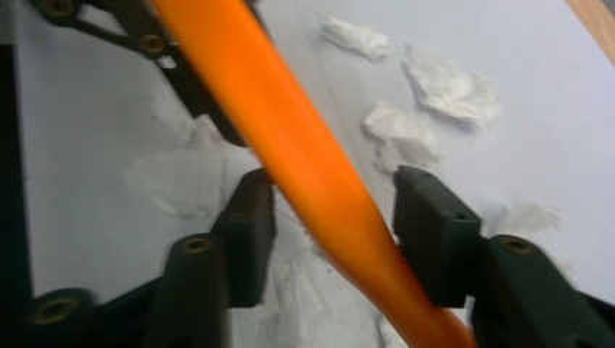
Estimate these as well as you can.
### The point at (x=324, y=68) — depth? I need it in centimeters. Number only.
24.6

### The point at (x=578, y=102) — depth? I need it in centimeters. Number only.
28.5

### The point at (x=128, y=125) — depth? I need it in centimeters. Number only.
20.0

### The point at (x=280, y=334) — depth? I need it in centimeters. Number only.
17.5

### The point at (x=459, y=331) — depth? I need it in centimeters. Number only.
8.3

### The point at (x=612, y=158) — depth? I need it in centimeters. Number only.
26.8

